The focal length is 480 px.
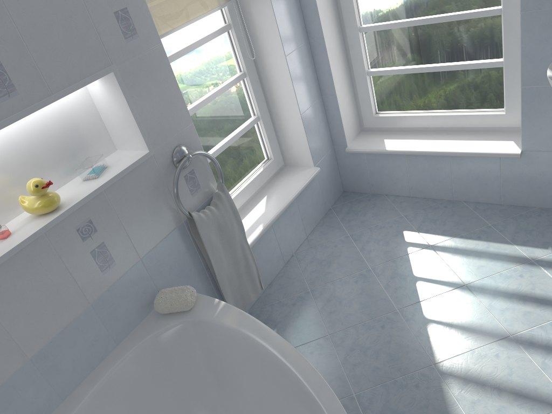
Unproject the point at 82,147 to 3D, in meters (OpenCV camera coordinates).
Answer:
(-0.74, -0.23, 1.82)

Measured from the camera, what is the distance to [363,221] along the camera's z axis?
9.22 ft

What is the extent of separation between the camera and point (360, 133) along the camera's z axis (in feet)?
9.97

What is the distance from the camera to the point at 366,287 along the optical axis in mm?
2350

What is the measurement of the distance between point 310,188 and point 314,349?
1.02 m

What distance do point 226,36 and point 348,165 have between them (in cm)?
110

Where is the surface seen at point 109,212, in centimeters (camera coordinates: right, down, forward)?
(-60, 2, 172)

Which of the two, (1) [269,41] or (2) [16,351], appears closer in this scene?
(2) [16,351]

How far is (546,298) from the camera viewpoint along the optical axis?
6.56 feet

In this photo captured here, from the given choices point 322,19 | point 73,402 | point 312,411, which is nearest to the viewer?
point 312,411

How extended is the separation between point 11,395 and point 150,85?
1149mm

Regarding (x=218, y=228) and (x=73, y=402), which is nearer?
(x=73, y=402)

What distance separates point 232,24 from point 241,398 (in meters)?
1.76

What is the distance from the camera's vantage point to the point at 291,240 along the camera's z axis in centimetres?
270

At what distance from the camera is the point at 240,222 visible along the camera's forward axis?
2.19 m

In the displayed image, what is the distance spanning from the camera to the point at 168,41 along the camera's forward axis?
2120mm

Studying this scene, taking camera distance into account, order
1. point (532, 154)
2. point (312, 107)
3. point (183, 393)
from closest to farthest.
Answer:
point (183, 393) → point (532, 154) → point (312, 107)

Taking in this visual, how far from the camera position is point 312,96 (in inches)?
108

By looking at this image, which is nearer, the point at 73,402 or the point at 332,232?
the point at 73,402

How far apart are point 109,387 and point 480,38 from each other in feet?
7.49

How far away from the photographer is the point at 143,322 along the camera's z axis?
6.16 feet

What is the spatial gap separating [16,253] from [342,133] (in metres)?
1.96

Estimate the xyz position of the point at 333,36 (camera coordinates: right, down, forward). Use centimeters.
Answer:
(32, -95, 267)
